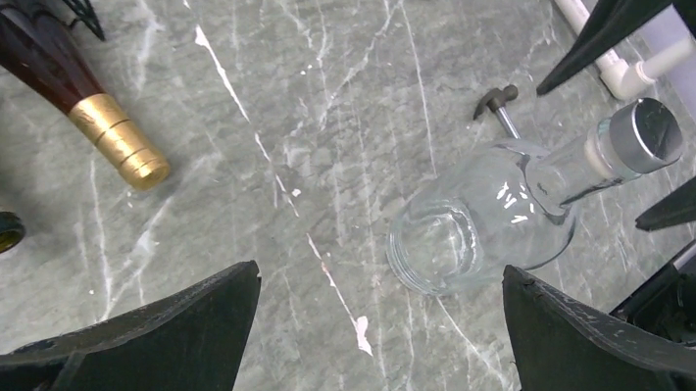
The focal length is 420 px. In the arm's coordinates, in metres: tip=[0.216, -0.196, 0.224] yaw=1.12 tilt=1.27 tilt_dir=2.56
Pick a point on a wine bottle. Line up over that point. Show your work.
Wine bottle: pixel (26, 39)
Spot straight below the gripper: (288, 332)
Offset right in the picture ≈ -0.192 m
Offset up in the picture ≈ 0.166 m
Picture right, in the arm's axes = (cos(yaw), sin(yaw)) = (cos(1.12), sin(1.12)) = (0.436, 0.900)
Picture up, in the arm's axes = (-sin(yaw), cos(yaw)) = (-0.900, 0.436)
Move = offset right · picture right + offset up · picture up = -0.192 · (0.436, 0.900) + 0.166 · (-0.900, 0.436) = (-0.233, -0.100) m
Goal = tip + move = (0.216, -0.196) + (-0.233, -0.100) = (-0.017, -0.296) m
Length of the move = √((-0.233)² + (-0.100)²) = 0.254 m
Lined up already (within 0.02 m)? 0.254 ≥ 0.02, so no
